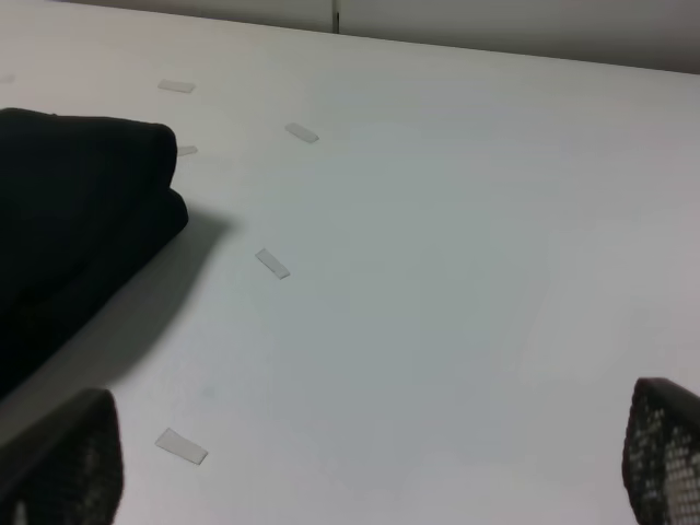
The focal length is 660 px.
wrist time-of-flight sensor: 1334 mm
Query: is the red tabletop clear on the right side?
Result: The tabletop is white, but yes, mostly clear there.
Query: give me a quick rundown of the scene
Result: A white tabletop with a dark, folded cloth-like item on the left and a few small pale strips scattered near it. Most of the middle and right of the surface is empty. Dark textured gripper fingertips show at the lower left and right edges.
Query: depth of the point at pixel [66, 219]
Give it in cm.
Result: 38.0 cm.
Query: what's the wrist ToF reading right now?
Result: The wrist ToF sensor reads 1334 mm.
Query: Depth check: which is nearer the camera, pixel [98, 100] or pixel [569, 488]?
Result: Pixel [569, 488].
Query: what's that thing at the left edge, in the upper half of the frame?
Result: It looks like a piece of folded black fabric.
